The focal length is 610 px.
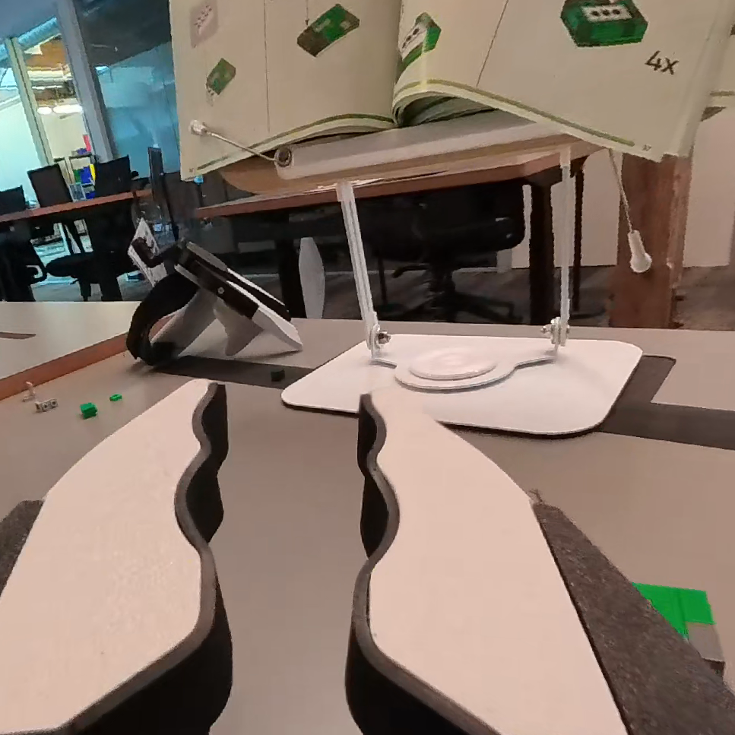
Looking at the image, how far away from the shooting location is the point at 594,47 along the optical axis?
33.7 cm

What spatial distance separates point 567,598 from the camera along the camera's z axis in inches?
3.09

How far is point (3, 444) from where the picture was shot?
44.3 centimetres

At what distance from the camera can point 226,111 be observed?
439 millimetres

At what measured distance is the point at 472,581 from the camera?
0.261ft

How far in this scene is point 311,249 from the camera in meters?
2.686

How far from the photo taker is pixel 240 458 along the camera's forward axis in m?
0.377

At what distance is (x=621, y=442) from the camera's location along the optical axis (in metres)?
0.346
